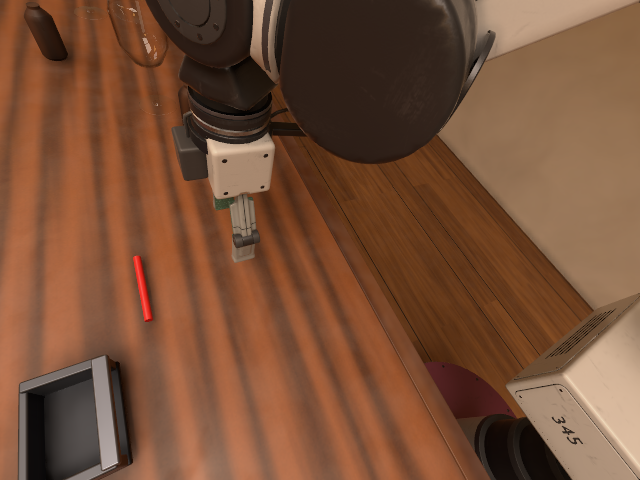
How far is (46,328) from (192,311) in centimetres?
15.0

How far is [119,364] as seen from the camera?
32.4cm

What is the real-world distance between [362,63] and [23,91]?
2.193ft

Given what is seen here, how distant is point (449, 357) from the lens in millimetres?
1231

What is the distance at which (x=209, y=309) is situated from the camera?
15.05 inches

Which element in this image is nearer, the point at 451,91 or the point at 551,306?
the point at 451,91

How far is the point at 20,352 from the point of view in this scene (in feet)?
1.028

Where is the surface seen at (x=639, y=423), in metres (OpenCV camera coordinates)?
(0.369, 0.212, 0.344)

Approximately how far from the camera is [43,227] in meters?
0.390

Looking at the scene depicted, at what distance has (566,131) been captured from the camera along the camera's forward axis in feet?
4.881

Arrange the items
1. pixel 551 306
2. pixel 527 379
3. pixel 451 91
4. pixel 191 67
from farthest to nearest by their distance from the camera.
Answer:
pixel 551 306, pixel 527 379, pixel 191 67, pixel 451 91

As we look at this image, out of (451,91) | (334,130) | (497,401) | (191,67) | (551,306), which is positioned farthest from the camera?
(551,306)

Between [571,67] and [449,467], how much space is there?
184.0cm

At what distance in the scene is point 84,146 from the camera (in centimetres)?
47.6

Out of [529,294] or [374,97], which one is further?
[529,294]

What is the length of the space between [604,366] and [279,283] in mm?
431

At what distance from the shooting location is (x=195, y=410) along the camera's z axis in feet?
1.052

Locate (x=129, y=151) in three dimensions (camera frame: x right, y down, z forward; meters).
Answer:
(-0.314, -0.146, 0.492)

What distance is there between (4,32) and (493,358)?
177.6 centimetres

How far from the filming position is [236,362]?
356 millimetres

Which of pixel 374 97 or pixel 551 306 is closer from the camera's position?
pixel 374 97

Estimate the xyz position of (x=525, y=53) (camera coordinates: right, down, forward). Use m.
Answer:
(1.077, -0.977, 1.562)

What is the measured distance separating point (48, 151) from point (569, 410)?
0.801 meters
